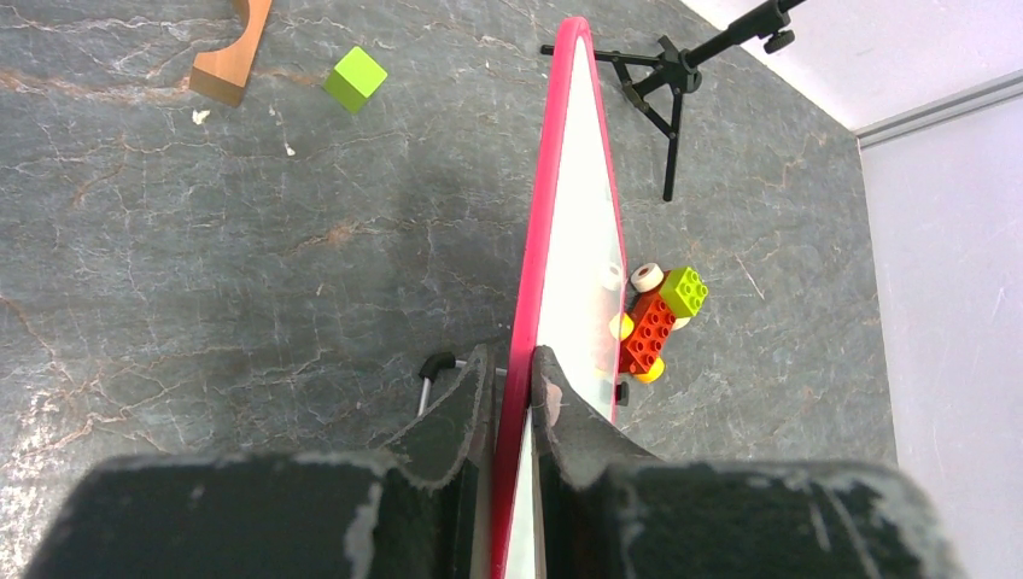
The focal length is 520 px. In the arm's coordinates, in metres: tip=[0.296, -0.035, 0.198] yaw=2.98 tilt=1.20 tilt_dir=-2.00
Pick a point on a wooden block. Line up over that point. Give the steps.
Wooden block: pixel (231, 54)
Where the gripper would land: (329, 387)
Gap right in the picture ≈ -0.074 m
Gap up in the picture ≈ 0.171 m
Picture right, in the arm's axes = (cos(yaw), sin(yaw)) = (cos(2.98), sin(2.98)) = (-0.987, 0.161)
Picture up, in the arm's axes = (-sin(yaw), cos(yaw)) = (-0.161, -0.987)
Move = gap right × picture right + gap up × picture up = -0.074 × (-0.987, 0.161) + 0.171 × (-0.161, -0.987) = (0.046, -0.181) m
Target = tip + move = (0.296, -0.035) + (0.046, -0.181) = (0.342, -0.216) m
Length of the move = √(0.046² + (-0.181)²) = 0.187 m
Already lined up (within 0.02 m)? 0.187 ≥ 0.02, so no
